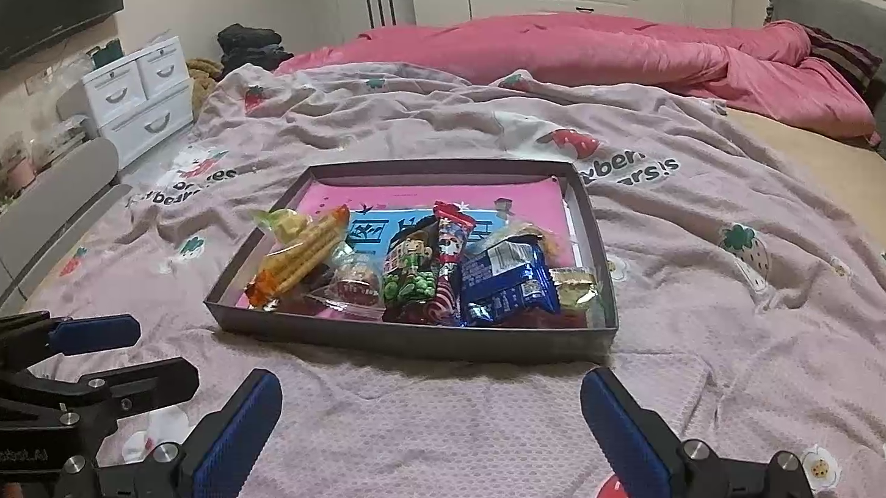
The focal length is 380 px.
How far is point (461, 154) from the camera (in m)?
0.468
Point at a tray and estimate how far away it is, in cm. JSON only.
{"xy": [524, 345], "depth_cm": 22.3}
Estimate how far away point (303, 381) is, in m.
0.235
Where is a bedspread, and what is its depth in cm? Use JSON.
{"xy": [412, 492], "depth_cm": 17.6}
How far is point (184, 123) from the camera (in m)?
1.290
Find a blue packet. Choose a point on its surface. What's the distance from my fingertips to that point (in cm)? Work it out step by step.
Where the fingertips would meet: pixel (436, 368), depth ≈ 12.9 cm
Blue packet: pixel (507, 279), depth ≈ 23.4 cm
Forward = object depth − fingertip depth = 23.4 − 12.9 = 10.5 cm
Right of the fingertips ≈ 4.5 cm
Down from the fingertips ≈ -2.7 cm
Total distance = √(forward² + right² + down²) = √(10.5² + 4.5² + (-2.7)²) = 11.7 cm
